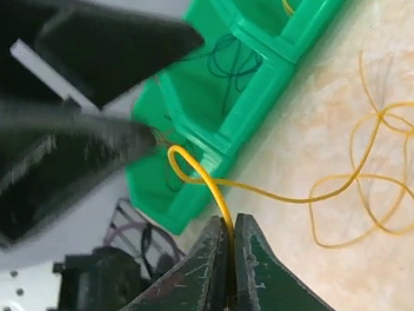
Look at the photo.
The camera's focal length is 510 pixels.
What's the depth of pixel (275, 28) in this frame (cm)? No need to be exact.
It's 53 cm away.
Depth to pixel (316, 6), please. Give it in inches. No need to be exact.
19 in.
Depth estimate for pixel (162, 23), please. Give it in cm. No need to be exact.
I'd say 22 cm.
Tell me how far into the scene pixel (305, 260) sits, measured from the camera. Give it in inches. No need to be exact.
About 18 in.
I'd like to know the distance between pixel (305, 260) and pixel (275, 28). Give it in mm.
Approximately 241 mm.
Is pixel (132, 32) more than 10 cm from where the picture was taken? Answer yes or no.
yes
